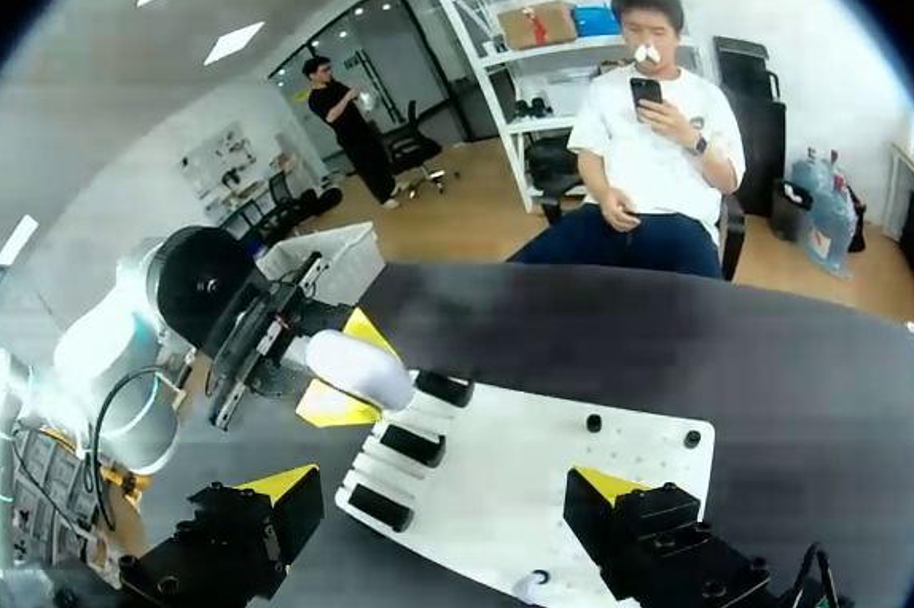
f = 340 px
1. Width of the case greater than 1 centimetre? Return a boolean.
True
2. Before I go further, how long is the case? Answer in cm.
5.6
3. Is it the board or the case that's farther from the camera?
board
